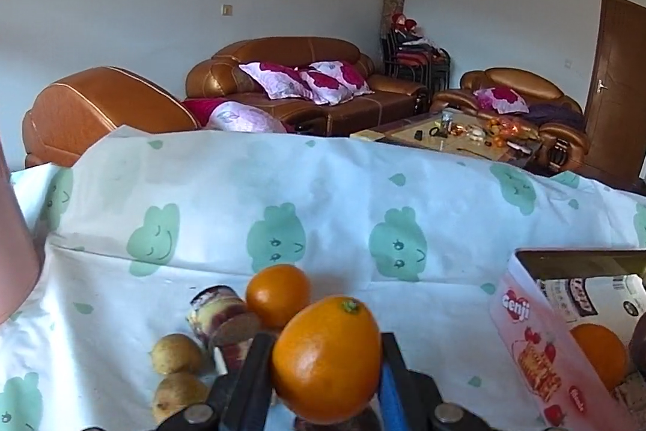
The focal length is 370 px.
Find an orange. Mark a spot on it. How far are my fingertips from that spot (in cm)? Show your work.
Where the fingertips would meet: at (322, 347), depth ≈ 13.1 cm
Orange: at (325, 362), depth ≈ 9.4 cm
Forward = object depth − fingertip depth = 9.4 − 13.1 = -3.7 cm
Right of the fingertips ≈ 0.1 cm
Down from the fingertips ≈ -0.6 cm
Total distance = √(forward² + right² + down²) = √((-3.7)² + 0.1² + (-0.6)²) = 3.7 cm
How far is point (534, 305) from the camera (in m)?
0.18
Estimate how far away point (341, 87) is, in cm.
260.1
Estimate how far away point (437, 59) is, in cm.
357.8
